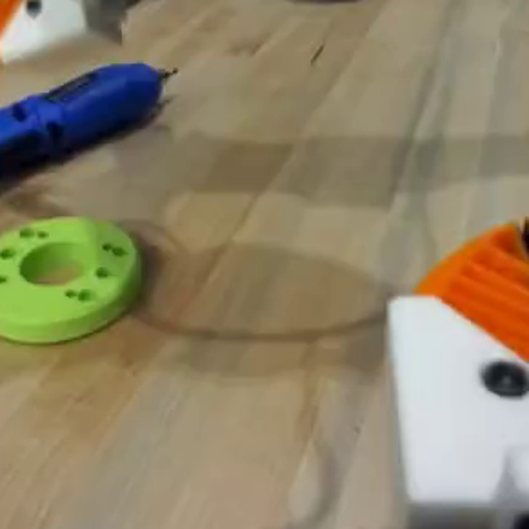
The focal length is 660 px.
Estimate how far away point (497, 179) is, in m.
0.515
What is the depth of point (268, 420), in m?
0.323
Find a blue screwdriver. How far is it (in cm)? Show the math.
Location: (55, 120)
Edges: (19, 100), (45, 162)
Size in pixels = √((45 − 19)² + (162 − 100)²) = 67 px
Physical size ≈ 4.5 cm
Depth = focal length × physical size / size in pixels = 660 × 4.5 / 67 = 44.3 cm
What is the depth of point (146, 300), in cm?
37.9
